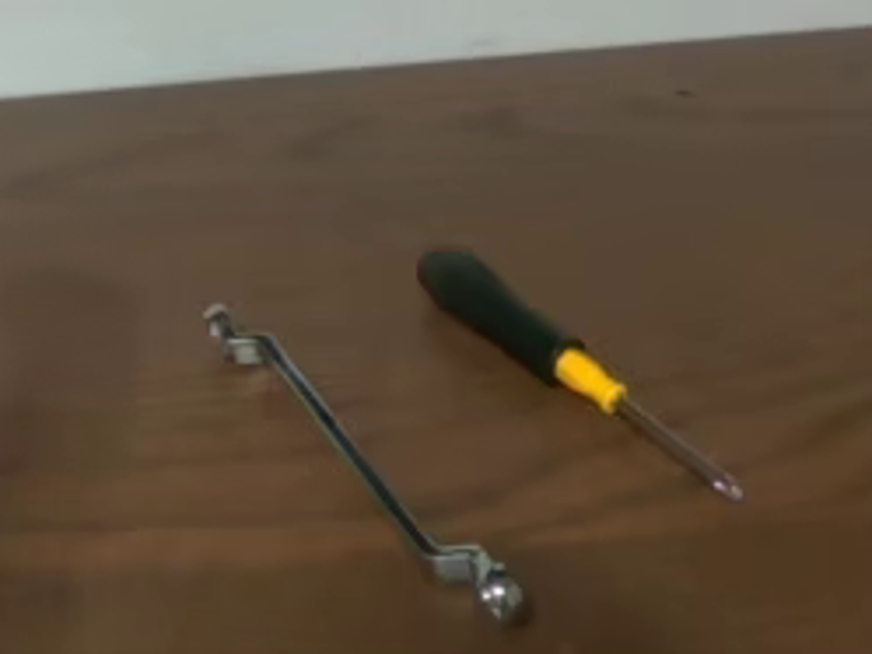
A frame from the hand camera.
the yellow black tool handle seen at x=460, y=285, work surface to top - 1.6cm
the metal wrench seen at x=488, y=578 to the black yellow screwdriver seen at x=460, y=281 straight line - 13.3cm
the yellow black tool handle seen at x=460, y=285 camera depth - 41.5cm
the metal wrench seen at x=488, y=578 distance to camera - 30.6cm
